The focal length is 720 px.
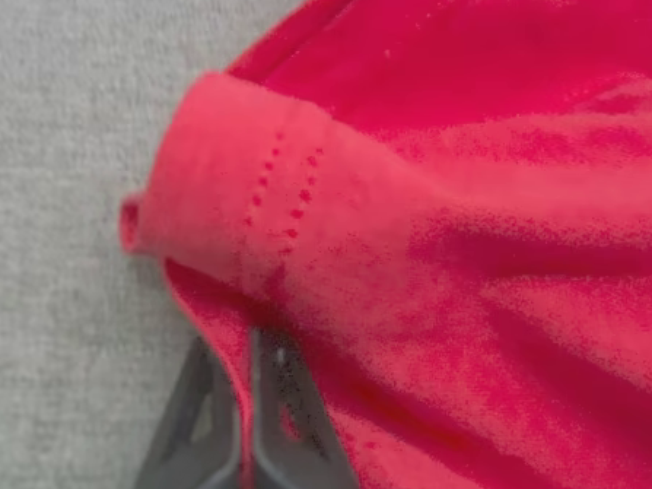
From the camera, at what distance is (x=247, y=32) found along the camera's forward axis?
162 millimetres

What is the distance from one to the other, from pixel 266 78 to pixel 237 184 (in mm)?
44

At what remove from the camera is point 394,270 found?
10.3 cm

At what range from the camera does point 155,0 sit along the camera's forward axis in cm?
16.1

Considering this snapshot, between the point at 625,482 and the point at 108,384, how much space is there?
8.2cm

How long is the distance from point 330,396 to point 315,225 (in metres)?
0.027

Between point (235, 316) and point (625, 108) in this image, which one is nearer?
point (235, 316)

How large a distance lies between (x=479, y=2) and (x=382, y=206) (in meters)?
0.064

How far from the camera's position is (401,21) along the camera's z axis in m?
0.141

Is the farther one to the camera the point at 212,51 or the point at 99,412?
the point at 212,51

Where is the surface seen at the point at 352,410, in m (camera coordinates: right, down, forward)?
(0.004, 0.026, 0.109)

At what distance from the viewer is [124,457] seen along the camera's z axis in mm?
98

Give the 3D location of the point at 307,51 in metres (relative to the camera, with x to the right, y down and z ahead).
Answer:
(-0.004, -0.037, 0.139)

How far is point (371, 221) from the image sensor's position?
0.102m

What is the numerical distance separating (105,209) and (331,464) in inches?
2.58

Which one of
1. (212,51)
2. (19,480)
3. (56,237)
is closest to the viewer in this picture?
(19,480)

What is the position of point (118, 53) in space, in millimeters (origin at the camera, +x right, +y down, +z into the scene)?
(-43, -40, 147)

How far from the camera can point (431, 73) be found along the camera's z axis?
0.148 meters

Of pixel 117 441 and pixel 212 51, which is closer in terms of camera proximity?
pixel 117 441

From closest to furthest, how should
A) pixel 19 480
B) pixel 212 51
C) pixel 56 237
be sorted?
1. pixel 19 480
2. pixel 56 237
3. pixel 212 51

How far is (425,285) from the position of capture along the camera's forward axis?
105 millimetres

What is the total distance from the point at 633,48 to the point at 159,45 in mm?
102

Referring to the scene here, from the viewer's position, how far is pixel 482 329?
110mm
